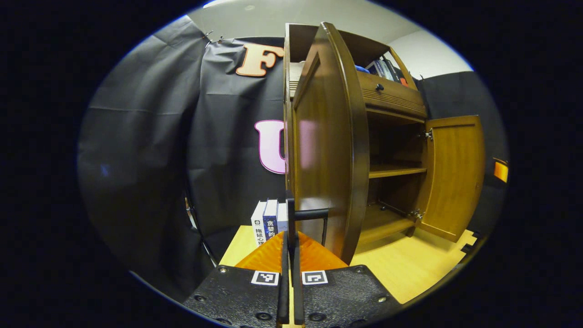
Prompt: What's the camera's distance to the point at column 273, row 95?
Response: About 65.6 cm.

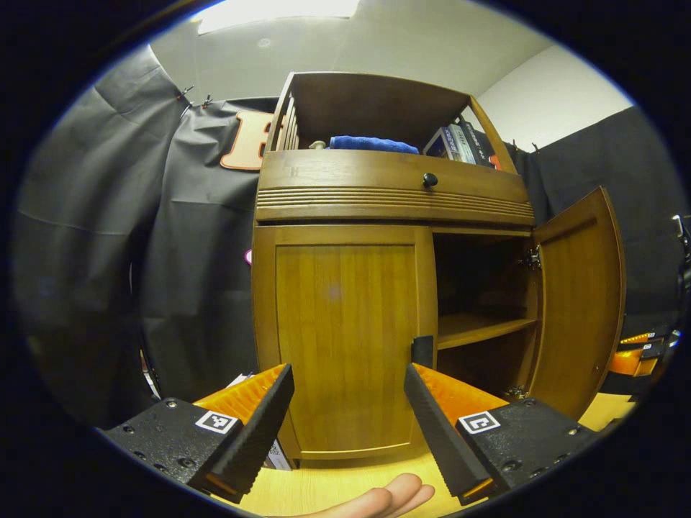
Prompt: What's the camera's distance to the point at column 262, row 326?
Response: About 29.7 cm.

